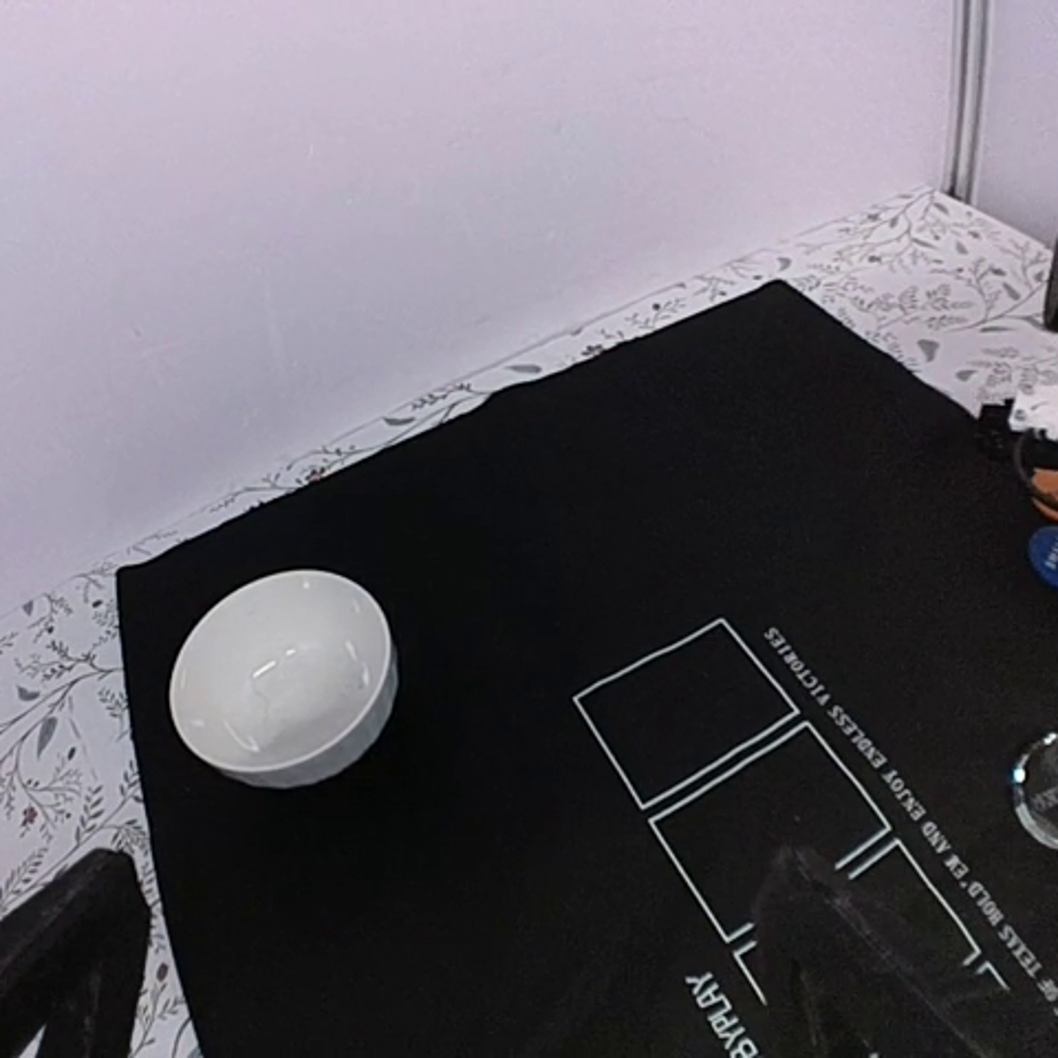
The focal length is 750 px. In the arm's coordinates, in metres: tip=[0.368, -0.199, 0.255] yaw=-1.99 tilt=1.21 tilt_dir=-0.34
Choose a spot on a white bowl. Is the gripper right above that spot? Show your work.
White bowl: at (285, 673)
Where the gripper would land: (559, 1028)
Offset right in the image ~ -0.136 m
Offset up in the image ~ 0.187 m
Image right, in the arm's axes = (cos(yaw), sin(yaw)) = (cos(-1.99), sin(-1.99)) = (-0.407, -0.913)
Image up, in the arm's axes = (-sin(yaw), cos(yaw)) = (0.913, -0.407)
Move = offset right * image right + offset up * image up = -0.136 * (-0.407, -0.913) + 0.187 * (0.913, -0.407) = (0.226, 0.048) m
New position = tip + move = (0.368, -0.199) + (0.226, 0.048) = (0.594, -0.151) m
Distance to move = sqrt(0.226**2 + 0.048**2) = 0.231 m
Lined up (within 0.02 m)? 0.231 >= 0.02, so no
